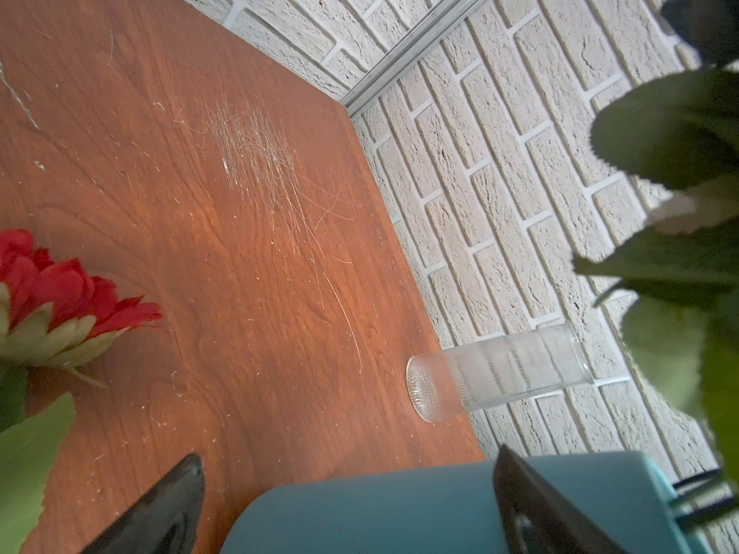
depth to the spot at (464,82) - 57.1 centimetres.
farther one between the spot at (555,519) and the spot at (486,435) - The spot at (486,435).
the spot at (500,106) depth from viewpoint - 54.6 centimetres.
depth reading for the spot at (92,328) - 12.1 centimetres.
